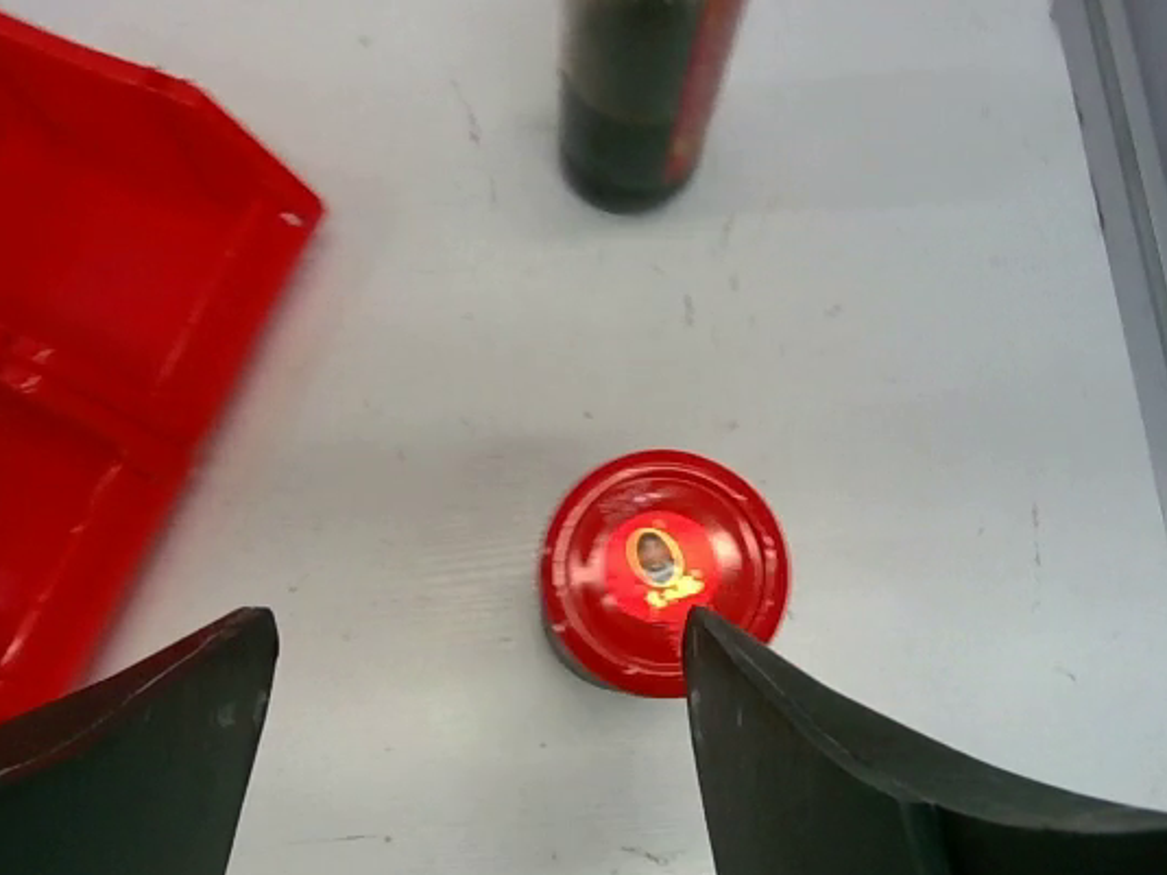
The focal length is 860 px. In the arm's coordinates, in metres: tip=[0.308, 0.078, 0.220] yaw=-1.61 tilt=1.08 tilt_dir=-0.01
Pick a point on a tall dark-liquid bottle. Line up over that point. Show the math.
Tall dark-liquid bottle: at (646, 60)
Where the gripper would land: (528, 673)
Error right in the image ≈ 0.045 m
Error up in the image ≈ 0.202 m
Image right, in the arm's axes = (cos(yaw), sin(yaw)) = (cos(-1.61), sin(-1.61)) = (-0.039, -0.999)
Image up, in the arm's axes = (-sin(yaw), cos(yaw)) = (0.999, -0.039)
Move = error right * image right + error up * image up = 0.045 * (-0.039, -0.999) + 0.202 * (0.999, -0.039) = (0.200, -0.053) m
Goal = tip + move = (0.308, 0.078) + (0.200, -0.053) = (0.508, 0.025) m
Distance to move = sqrt(0.200^2 + (-0.053)^2) = 0.207 m
Lined up before moving (within 0.02 m)? 0.207 >= 0.02, so no
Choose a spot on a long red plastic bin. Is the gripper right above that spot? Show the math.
Long red plastic bin: at (59, 245)
Where the gripper would land: (528, 673)
Error right in the image ≈ -0.214 m
Error up in the image ≈ 0.192 m
Image right, in the arm's axes = (cos(yaw), sin(yaw)) = (cos(-1.61), sin(-1.61)) = (-0.039, -0.999)
Image up, in the arm's axes = (-sin(yaw), cos(yaw)) = (0.999, -0.039)
Move = error right * image right + error up * image up = -0.214 * (-0.039, -0.999) + 0.192 * (0.999, -0.039) = (0.200, 0.206) m
Goal = tip + move = (0.308, 0.078) + (0.200, 0.206) = (0.508, 0.284) m
Distance to move = sqrt(0.200^2 + 0.206^2) = 0.287 m
Lined up (within 0.02 m)? 0.287 >= 0.02, so no
